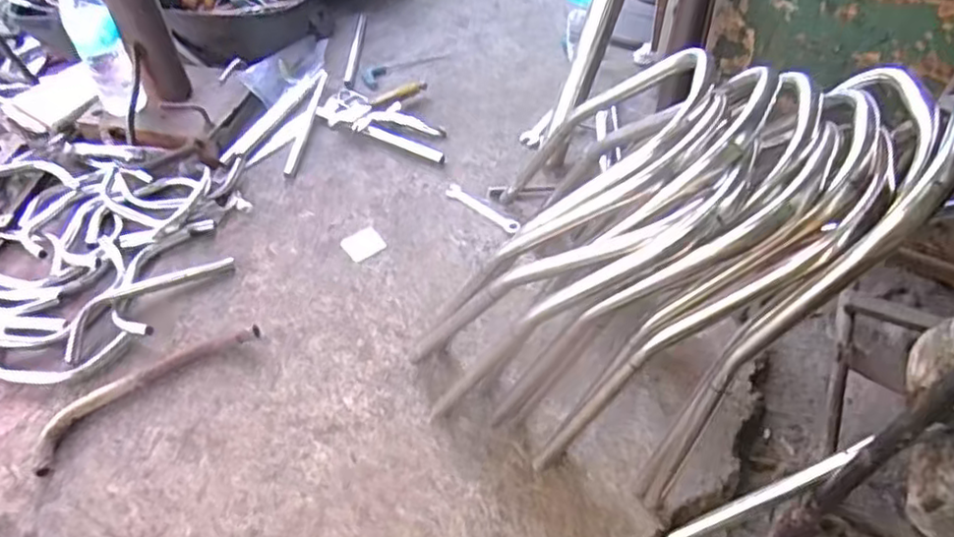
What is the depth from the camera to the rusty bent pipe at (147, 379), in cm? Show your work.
Edges: (33, 471), (258, 325)
Actual size across the view ≈ 38.2 cm
Apparent size = sqrt((258 - 33)^2 + (471 - 325)^2) = 268 px
Focal length ≈ 680 px
Distance = focal length * actual size / apparent size = 680 * 38.2 / 268 = 96.9 cm
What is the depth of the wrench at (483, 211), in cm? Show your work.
Edges: (448, 185), (518, 230)
Actual size across the view ≈ 14.5 cm
Apparent size = sqrt((518 - 448)^2 + (230 - 185)^2) = 83 px
Distance = focal length * actual size / apparent size = 680 * 14.5 / 83 = 118.8 cm
